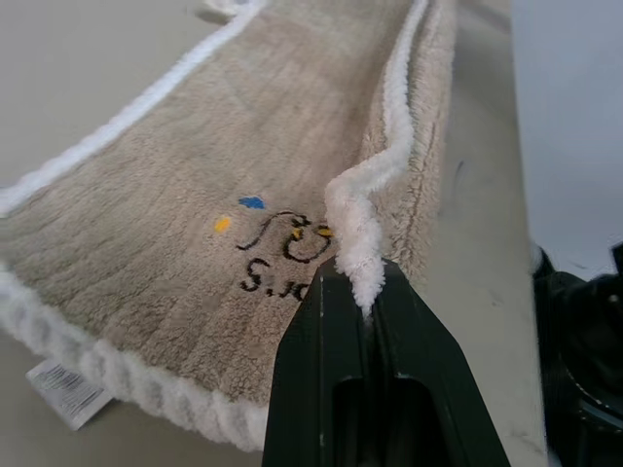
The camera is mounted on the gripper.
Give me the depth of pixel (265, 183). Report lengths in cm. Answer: 15.4
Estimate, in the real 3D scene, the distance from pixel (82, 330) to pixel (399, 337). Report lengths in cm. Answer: 8.7
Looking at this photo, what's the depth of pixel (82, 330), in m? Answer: 0.102
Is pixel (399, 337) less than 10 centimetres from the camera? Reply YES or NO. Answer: YES
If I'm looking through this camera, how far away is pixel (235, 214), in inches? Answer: 5.4
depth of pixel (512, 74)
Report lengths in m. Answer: 0.376
